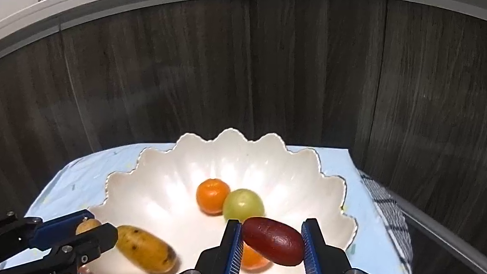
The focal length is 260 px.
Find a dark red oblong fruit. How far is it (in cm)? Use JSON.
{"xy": [271, 238], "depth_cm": 11.1}
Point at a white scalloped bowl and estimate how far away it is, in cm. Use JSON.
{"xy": [153, 198], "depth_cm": 31.9}
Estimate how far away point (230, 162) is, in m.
0.363
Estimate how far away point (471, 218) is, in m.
0.293
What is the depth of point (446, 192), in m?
0.322
